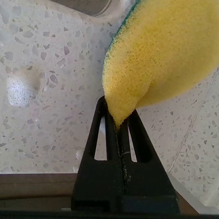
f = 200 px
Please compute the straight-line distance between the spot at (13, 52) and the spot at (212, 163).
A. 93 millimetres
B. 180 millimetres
B
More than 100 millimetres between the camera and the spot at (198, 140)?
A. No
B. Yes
B
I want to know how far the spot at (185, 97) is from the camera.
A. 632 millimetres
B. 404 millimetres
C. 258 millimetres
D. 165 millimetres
D
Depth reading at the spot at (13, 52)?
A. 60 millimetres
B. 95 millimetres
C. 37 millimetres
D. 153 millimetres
B
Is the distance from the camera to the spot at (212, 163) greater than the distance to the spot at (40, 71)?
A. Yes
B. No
A
